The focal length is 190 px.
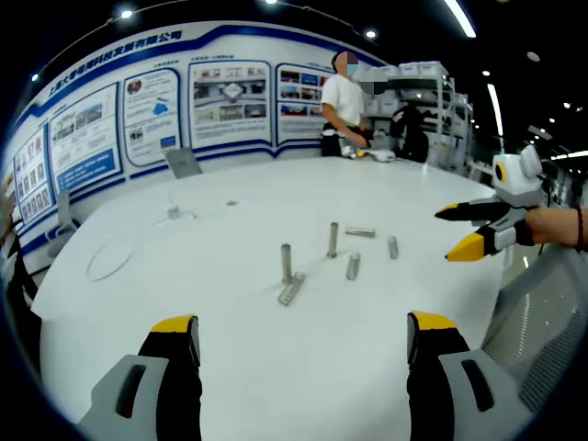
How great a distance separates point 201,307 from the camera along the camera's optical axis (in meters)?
0.21

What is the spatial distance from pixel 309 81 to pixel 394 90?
1.58m

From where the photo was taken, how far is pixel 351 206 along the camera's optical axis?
498 mm

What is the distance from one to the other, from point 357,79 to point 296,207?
119.78 inches

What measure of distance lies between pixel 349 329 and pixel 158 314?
24.1cm

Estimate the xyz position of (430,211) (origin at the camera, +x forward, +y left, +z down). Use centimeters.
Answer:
(47.2, -37.9, -3.9)

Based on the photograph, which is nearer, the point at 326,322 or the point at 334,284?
the point at 326,322

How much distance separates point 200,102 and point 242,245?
2054 millimetres

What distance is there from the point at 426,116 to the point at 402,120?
1.086ft

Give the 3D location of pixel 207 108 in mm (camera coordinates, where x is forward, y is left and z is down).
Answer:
(1644, 989, -1248)

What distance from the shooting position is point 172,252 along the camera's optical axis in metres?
0.31

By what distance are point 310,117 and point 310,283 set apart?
2.55 meters

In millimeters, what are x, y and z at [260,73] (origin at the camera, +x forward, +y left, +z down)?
(1721, 454, -1768)

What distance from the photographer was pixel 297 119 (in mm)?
2239

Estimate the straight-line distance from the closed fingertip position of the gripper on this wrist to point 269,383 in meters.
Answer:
0.09

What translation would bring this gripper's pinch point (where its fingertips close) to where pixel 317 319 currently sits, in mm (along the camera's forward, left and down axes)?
(87, -17, 48)

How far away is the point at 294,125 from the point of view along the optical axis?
7.418 feet

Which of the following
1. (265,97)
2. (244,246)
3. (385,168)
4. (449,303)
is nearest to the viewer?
(449,303)

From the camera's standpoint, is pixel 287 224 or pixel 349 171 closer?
pixel 287 224

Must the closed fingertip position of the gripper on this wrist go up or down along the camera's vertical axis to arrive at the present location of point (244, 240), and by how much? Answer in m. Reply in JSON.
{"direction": "up", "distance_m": 0.031}

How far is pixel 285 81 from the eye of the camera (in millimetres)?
1908

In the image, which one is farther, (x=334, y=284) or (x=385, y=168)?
(x=385, y=168)

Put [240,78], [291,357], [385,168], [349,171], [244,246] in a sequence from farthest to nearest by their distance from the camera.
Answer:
1. [240,78]
2. [385,168]
3. [349,171]
4. [244,246]
5. [291,357]

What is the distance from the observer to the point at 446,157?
7.221ft

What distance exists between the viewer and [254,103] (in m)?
1.89

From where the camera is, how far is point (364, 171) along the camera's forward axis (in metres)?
0.91

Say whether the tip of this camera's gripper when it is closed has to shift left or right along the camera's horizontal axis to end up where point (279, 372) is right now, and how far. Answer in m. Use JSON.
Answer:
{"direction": "left", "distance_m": 0.022}
